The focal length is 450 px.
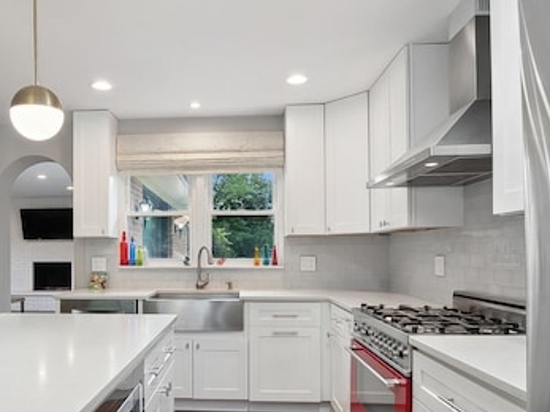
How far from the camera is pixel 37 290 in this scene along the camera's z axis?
795 centimetres

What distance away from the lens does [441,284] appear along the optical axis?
306 cm

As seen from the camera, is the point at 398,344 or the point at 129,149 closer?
the point at 398,344

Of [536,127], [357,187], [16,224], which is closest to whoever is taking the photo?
[536,127]

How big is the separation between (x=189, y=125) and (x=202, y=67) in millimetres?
1142

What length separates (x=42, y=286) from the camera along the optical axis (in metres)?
7.98

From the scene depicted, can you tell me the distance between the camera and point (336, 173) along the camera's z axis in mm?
3761

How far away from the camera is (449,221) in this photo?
9.23 ft

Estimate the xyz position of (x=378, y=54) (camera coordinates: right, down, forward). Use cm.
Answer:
(60, -91, 304)

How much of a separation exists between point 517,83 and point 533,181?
95 centimetres

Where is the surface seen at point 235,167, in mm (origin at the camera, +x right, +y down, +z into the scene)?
(-374, -331, 4069)

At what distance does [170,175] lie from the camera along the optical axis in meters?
4.15

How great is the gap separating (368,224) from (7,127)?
338 centimetres

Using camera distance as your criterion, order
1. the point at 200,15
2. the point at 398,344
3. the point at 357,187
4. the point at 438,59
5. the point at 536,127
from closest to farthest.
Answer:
the point at 536,127 → the point at 398,344 → the point at 200,15 → the point at 438,59 → the point at 357,187

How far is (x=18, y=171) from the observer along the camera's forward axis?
4254 millimetres

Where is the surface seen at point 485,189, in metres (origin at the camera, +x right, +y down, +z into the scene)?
(1.06, -0.07, 2.58)

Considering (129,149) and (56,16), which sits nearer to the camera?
(56,16)

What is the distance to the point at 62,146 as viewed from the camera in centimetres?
403

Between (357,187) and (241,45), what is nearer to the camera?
(241,45)

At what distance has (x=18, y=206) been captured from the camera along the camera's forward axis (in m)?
8.30

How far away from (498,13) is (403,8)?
2.08ft

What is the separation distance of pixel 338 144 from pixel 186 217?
1467mm

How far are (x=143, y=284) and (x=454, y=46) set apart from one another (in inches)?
116
